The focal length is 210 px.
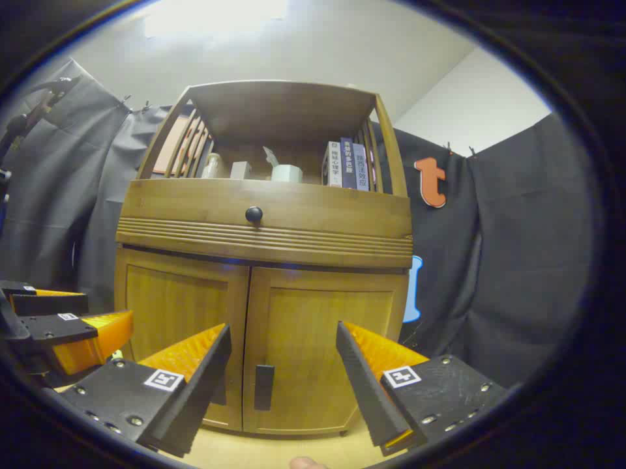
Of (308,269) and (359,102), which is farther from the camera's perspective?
(359,102)

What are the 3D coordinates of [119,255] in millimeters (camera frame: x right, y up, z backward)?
(-331, -40, -243)

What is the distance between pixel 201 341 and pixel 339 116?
75.4 centimetres

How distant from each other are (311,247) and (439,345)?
0.941 m

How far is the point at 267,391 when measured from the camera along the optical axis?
215mm

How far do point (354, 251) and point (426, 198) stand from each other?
79.1cm

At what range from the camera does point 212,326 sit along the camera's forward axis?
0.260m

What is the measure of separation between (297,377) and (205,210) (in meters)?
0.340

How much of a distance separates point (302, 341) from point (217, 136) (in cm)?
84.0

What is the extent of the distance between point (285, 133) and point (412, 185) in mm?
654

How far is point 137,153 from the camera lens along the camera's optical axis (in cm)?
65.8

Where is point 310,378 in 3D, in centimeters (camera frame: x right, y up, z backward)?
(0.7, -26.5, -26.6)

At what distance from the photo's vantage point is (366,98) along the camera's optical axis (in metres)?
0.517

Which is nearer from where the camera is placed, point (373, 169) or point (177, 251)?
point (177, 251)

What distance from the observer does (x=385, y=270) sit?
0.321 metres

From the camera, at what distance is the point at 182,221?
27.6 centimetres

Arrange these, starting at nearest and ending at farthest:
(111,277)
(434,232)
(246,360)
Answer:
(246,360) → (111,277) → (434,232)

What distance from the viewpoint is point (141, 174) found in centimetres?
30.5

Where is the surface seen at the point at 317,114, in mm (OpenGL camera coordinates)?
(33, 461, -606)

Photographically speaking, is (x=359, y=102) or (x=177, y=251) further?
(x=359, y=102)

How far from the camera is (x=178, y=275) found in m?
0.265

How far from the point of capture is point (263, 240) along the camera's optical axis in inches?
11.47

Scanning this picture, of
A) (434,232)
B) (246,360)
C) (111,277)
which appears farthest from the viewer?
(434,232)
